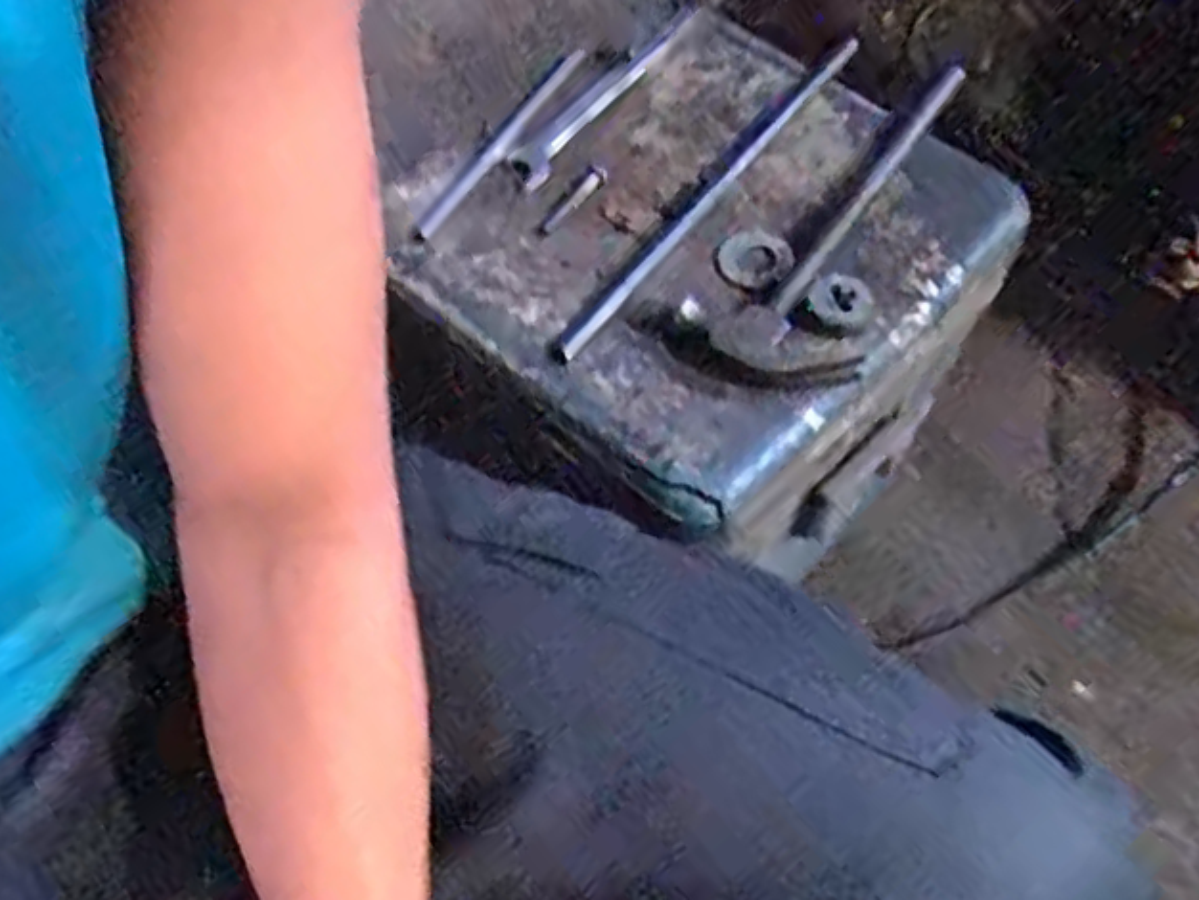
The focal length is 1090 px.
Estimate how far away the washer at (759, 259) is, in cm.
65.6
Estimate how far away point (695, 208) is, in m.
0.666
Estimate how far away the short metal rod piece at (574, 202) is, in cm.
67.7
